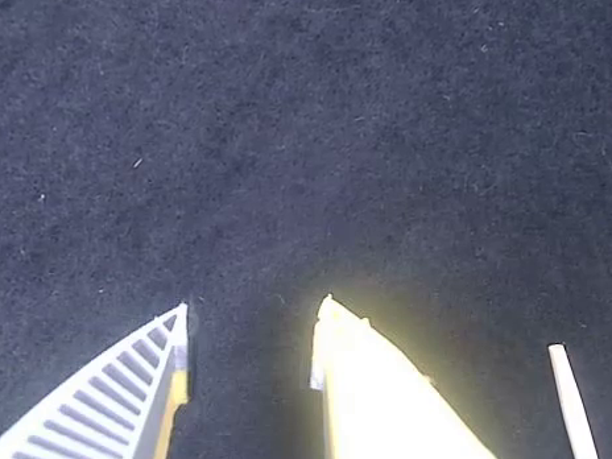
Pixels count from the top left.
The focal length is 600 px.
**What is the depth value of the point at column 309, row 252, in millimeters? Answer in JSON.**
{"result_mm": 163}

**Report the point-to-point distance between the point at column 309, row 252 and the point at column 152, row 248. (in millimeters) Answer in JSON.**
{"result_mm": 42}

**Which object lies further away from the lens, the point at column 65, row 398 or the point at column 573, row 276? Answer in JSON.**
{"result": "point at column 573, row 276"}

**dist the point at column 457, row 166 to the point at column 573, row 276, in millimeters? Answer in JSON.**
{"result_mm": 45}

